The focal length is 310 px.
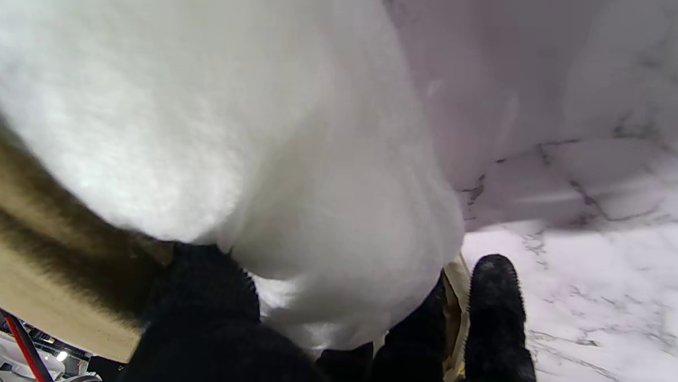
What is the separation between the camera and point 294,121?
71 millimetres

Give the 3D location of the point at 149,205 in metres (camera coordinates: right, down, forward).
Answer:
(-0.042, 0.003, 0.068)

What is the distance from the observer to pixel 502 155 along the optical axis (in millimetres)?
117

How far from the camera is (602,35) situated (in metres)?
0.079

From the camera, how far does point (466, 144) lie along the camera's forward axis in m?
0.120

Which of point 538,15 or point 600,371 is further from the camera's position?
point 600,371

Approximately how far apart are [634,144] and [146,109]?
13.0 cm

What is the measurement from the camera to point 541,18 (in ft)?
0.269

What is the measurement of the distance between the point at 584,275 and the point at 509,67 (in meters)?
0.115

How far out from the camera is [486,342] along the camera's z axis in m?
0.099

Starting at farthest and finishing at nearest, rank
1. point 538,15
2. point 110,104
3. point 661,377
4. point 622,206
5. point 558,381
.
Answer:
point 558,381, point 661,377, point 622,206, point 538,15, point 110,104

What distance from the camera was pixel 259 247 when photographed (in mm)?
80

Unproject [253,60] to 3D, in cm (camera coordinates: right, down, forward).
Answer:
(-1.7, -2.6, 6.3)

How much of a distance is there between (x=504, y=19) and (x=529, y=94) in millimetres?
24

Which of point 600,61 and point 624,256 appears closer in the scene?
point 600,61

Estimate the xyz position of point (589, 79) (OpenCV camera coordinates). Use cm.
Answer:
(6.8, -3.0, 8.8)

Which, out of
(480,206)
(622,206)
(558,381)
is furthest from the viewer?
(558,381)

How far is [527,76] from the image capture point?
0.094 metres

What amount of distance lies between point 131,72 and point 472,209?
0.448ft

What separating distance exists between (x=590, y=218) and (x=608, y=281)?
0.048 metres

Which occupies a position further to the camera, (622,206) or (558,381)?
(558,381)

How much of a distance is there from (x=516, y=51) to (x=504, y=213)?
0.073 metres

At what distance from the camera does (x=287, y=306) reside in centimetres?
9.4
